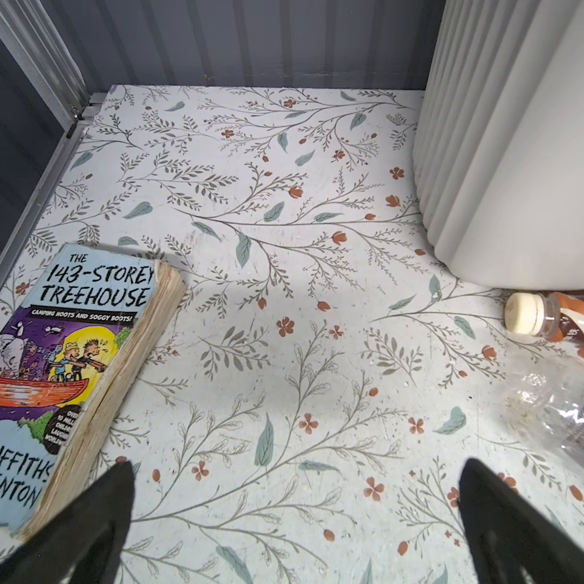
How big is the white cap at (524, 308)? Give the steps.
Real size ≈ 3.1 cm
Opposite edges: (522, 333), (526, 293)
Size in the image = √((526 - 522)² + (333 - 293)²) = 40 px
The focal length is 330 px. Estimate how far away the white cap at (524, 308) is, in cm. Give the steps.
Depth = focal length · real size / size in the image = 330 · 3.1 / 40 = 25.6 cm
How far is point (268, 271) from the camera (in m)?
0.32
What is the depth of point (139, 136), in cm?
41.7
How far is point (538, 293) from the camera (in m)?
0.29
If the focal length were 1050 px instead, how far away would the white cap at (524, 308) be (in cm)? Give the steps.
Depth = focal length · real size / size in the image = 1050 · 3.1 / 40 = 81.4 cm
